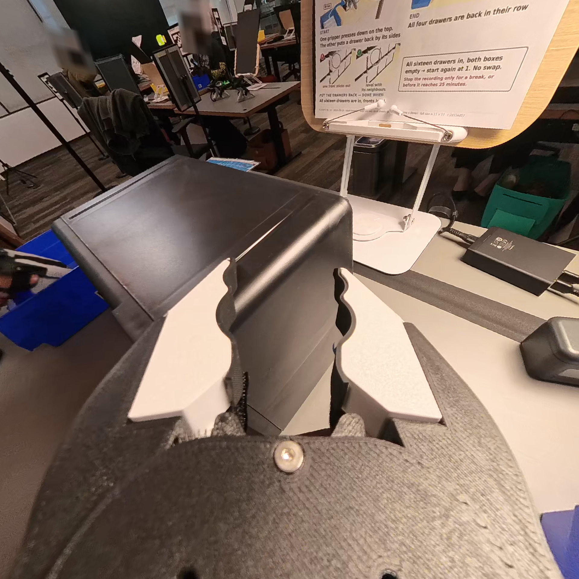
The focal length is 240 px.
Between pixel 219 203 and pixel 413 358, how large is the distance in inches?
7.31

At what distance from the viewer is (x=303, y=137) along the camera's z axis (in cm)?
306.6

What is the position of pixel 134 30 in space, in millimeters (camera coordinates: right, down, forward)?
(-2815, -4727, 4425)

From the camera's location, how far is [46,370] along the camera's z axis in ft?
1.341

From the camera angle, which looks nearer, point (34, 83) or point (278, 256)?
point (278, 256)

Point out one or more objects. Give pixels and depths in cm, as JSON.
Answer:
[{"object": "black cabinet", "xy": [188, 219], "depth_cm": 19.7}]

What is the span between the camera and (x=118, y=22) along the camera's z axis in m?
4.266

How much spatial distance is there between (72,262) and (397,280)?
684 mm

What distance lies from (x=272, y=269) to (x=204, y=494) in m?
0.113

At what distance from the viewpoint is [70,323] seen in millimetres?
434

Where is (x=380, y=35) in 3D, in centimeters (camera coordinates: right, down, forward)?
(11.5, -32.2, 30.8)

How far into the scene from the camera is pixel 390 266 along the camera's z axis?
0.394 m

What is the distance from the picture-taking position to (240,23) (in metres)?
2.284

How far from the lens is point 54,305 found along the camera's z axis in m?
0.402

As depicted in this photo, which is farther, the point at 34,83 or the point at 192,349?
the point at 34,83

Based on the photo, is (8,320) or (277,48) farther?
(277,48)

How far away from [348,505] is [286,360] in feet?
0.523

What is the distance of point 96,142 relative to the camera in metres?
4.402
